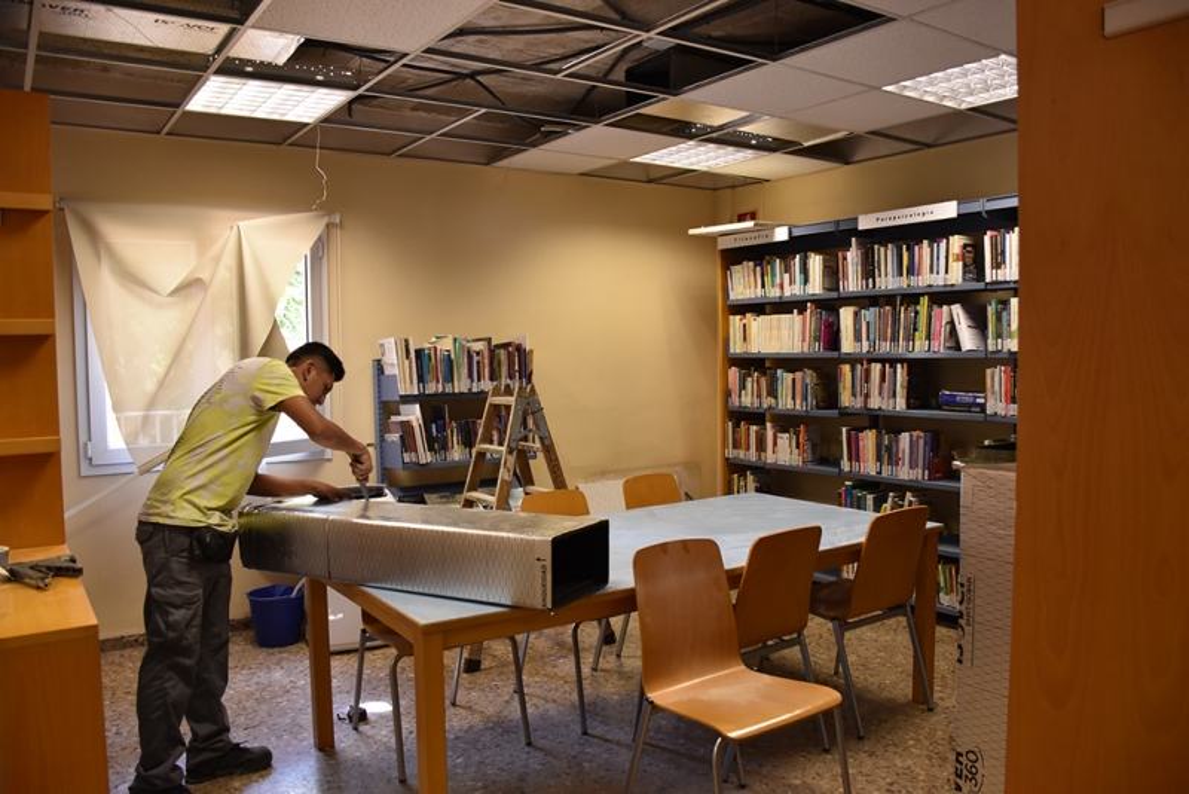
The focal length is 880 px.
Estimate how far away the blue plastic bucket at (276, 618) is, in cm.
455.1
